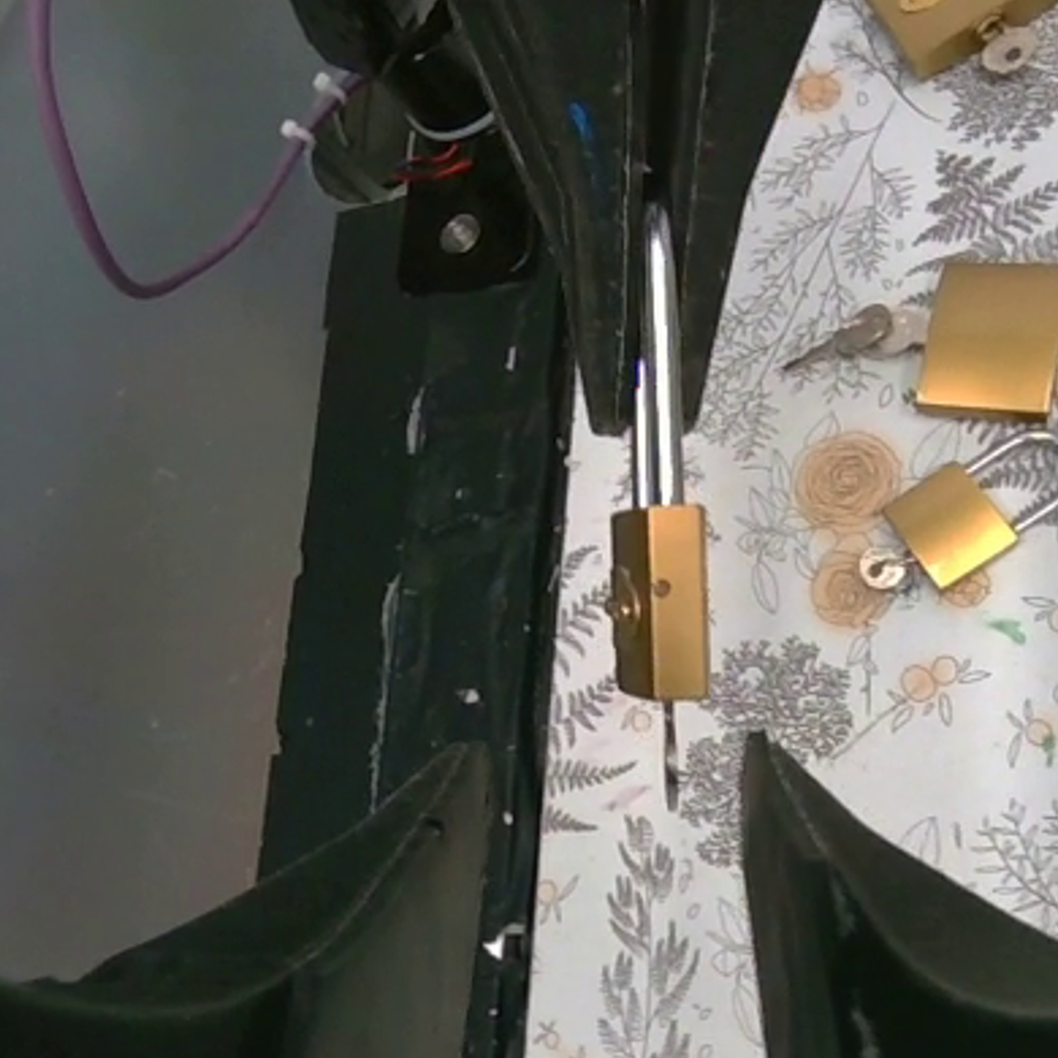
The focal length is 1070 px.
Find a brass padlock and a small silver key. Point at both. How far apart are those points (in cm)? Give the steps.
Brass padlock: pixel (953, 530), depth ≈ 36.0 cm
Small silver key: pixel (874, 321), depth ≈ 38.9 cm
Difference across the image ≈ 8.2 cm
Depth difference = 38.9 - 36.0 = 2.9 cm
Total distance = √(difference across the image² + depth difference²) = √(8.2² + 2.9²) = 8.7 cm
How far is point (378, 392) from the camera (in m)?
0.49
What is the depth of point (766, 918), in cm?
11.3
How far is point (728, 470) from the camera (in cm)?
41.2
